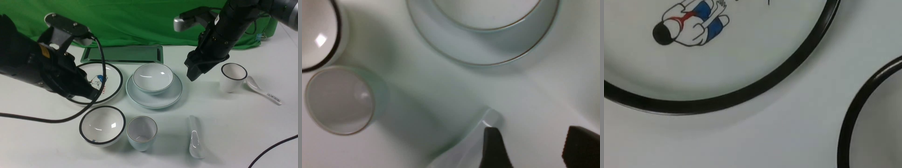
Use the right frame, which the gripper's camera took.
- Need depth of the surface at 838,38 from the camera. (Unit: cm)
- 30.5 cm
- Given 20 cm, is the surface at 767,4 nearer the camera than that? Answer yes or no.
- No
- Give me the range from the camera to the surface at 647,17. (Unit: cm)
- 31.9 cm
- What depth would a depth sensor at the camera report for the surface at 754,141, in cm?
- 30.4 cm
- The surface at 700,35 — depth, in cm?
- 31.2 cm
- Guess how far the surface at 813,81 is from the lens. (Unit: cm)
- 30.3 cm
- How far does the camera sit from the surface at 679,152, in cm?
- 31.1 cm
